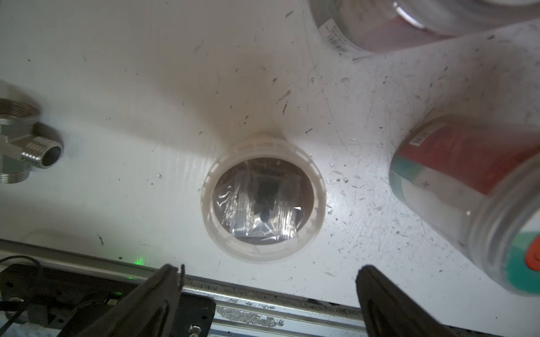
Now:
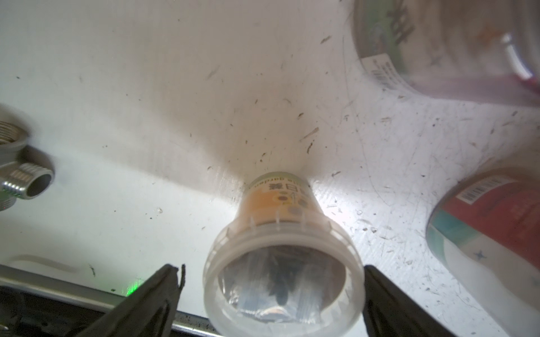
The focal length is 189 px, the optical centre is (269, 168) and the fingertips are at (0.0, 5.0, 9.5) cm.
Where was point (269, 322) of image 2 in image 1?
[257, 242]
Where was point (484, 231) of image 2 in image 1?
[427, 164]
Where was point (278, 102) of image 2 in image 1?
[255, 70]
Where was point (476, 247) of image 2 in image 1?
[423, 179]
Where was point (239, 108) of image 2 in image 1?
[222, 77]
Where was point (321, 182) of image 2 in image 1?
[297, 139]
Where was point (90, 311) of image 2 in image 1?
[100, 279]
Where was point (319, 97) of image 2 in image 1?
[288, 64]
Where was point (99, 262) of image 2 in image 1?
[106, 231]
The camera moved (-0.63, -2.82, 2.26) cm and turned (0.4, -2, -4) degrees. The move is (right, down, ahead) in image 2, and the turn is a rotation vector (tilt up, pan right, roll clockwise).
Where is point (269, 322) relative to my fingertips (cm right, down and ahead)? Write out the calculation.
Same point in image 1: (257, 242)
Lens distortion: small
Without the rotation = (257, 242) rotated by (-0.4, 2, 4) degrees = (258, 243)
Disparity in y = 243 - 322 = -79 px
Pixels from centre = 243 - 168 = 75 px
Depth = (focal length * move down - pixels from centre * move ahead) / disparity = (189 * (-2.82) - 75 * 2.26) / (-79) = (-532.98 - 169.5) / (-79) = -702.48 / (-79) = 8.9 cm
Right of the camera ~ 0.0 cm
Down from the camera ~ 6.8 cm
From the fingertips = (right, down, depth) - fingertips = (0.0, 6.8, 8.9) - (0.0, 5.0, 9.5) = (0.0, 1.8, -0.6) cm
Between the fingers? maybe
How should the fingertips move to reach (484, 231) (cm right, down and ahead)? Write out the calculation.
Same point in image 1: (427, 164)
Lens distortion: small
Without the rotation = (427, 164) rotated by (-0.4, 2, 4) degrees = (438, 177)
Disparity in y = 177 - 231 = -54 px
Pixels from centre = 177 - 168 = 9 px
Depth = (focal length * move down - pixels from centre * move ahead) / disparity = (189 * (-2.82) - 9 * 2.26) / (-54) = (-532.98 - 20.34) / (-54) = -553.32 / (-54) = 10.2 cm
Right of the camera ~ 11.7 cm
Down from the camera ~ 3.2 cm
From the fingertips = (right, down, depth) - fingertips = (11.7, 3.2, 10.2) - (0.0, 5.0, 9.5) = (11.7, -1.8, 0.7) cm
Between the fingers? no
